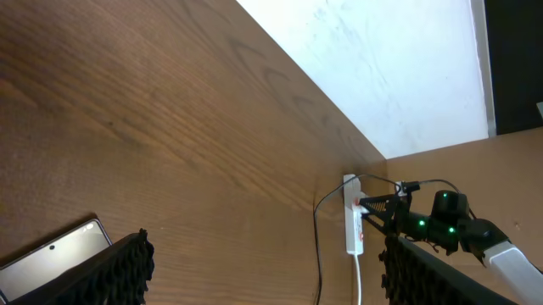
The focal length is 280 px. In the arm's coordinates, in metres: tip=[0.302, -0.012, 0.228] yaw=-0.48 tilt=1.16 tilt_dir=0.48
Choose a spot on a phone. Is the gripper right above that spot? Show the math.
Phone: pixel (29, 272)
Where the gripper would land: (47, 257)
Gap right in the image ≈ -0.008 m
Gap up in the image ≈ -0.011 m
Image right, in the arm's axes = (cos(yaw), sin(yaw)) = (cos(-0.48), sin(-0.48)) = (0.887, -0.462)
Image up, in the arm's axes = (-sin(yaw), cos(yaw)) = (0.462, 0.887)
Move = gap right · image right + gap up · image up = -0.008 · (0.887, -0.462) + (-0.011) · (0.462, 0.887) = (-0.012, -0.006) m
Goal = tip + move = (0.302, -0.012) + (-0.012, -0.006) = (0.290, -0.018) m
Distance to move = √((-0.012)² + (-0.006)²) = 0.013 m
Lined up (within 0.02 m)? 0.013 < 0.02, so yes
